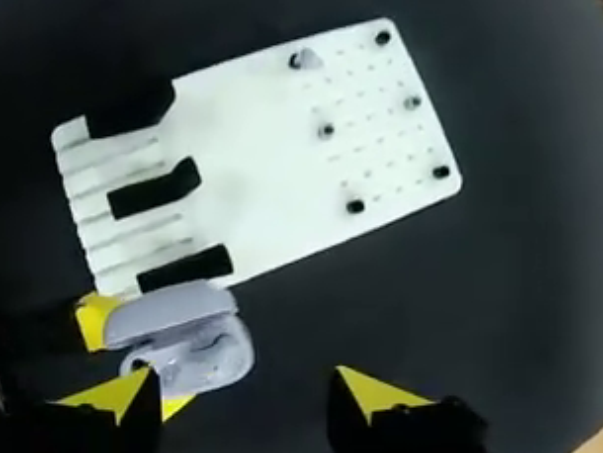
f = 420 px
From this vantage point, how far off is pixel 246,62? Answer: 12.0 inches.
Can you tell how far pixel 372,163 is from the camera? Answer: 12.5 inches.
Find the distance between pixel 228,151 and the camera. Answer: 11.8 inches.
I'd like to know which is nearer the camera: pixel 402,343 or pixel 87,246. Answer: Pixel 87,246.
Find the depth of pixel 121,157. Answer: 11.2 inches.
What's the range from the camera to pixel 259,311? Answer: 12.0 inches.
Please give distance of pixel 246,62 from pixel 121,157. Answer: 4.7 inches.
